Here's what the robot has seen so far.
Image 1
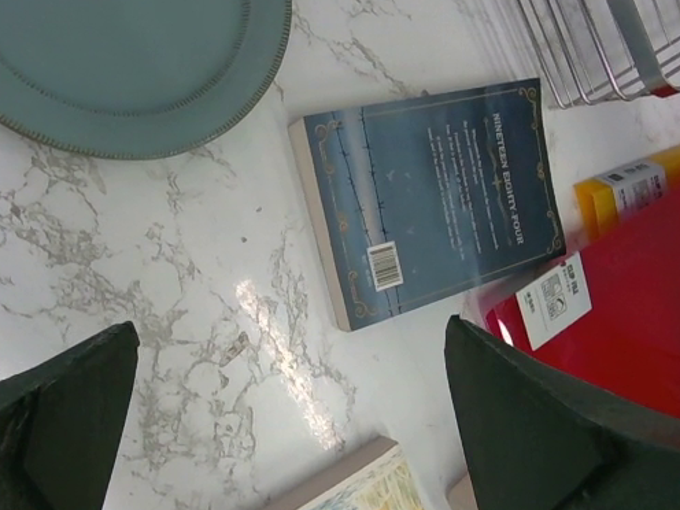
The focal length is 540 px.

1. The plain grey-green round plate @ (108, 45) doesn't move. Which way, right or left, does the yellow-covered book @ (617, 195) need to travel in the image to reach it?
left
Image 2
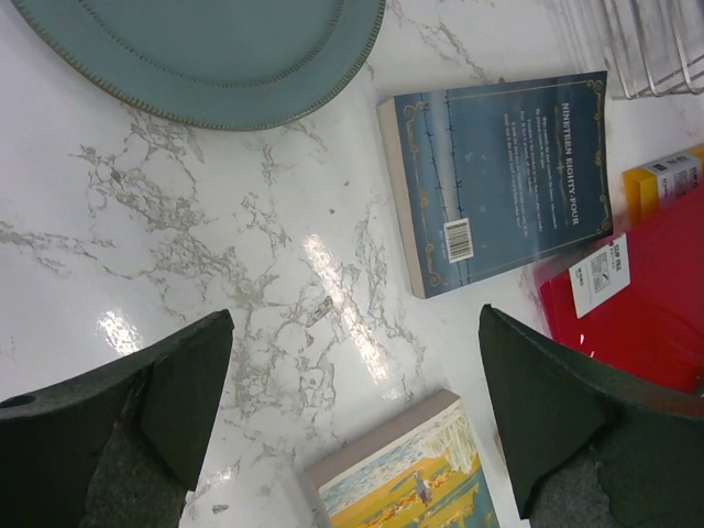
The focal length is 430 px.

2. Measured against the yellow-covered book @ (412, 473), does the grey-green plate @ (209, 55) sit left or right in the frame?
left
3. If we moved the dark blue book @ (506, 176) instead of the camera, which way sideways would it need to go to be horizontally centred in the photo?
left
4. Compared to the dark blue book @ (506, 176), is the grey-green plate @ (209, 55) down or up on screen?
up
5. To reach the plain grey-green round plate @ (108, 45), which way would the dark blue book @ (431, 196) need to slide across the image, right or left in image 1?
left
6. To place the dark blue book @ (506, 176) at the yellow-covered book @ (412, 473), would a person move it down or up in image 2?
down
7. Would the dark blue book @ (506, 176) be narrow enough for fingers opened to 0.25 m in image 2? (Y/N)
Y
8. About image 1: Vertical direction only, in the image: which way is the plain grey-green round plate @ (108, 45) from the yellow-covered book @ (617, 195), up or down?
up
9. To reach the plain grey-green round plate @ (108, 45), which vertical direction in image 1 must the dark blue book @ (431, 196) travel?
up
